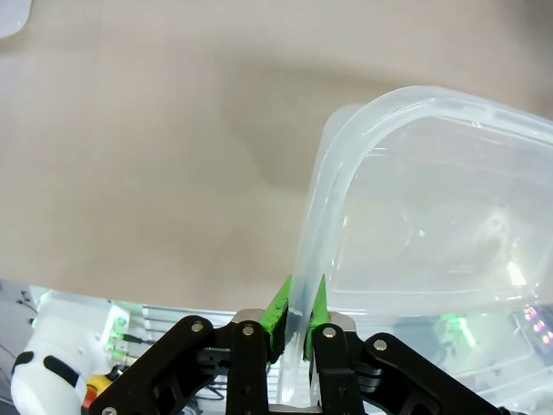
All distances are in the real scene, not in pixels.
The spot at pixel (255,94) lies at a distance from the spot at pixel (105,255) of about 228 mm.
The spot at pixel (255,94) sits 268 mm from the camera.
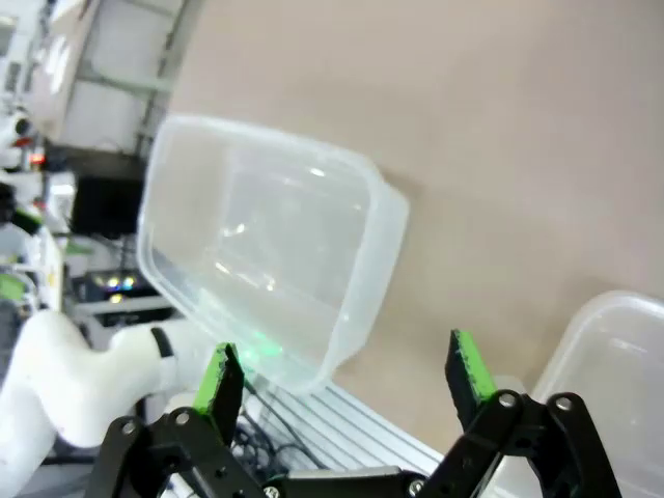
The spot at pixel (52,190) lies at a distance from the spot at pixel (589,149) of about 1680 mm.
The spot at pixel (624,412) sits 235 mm from the camera.
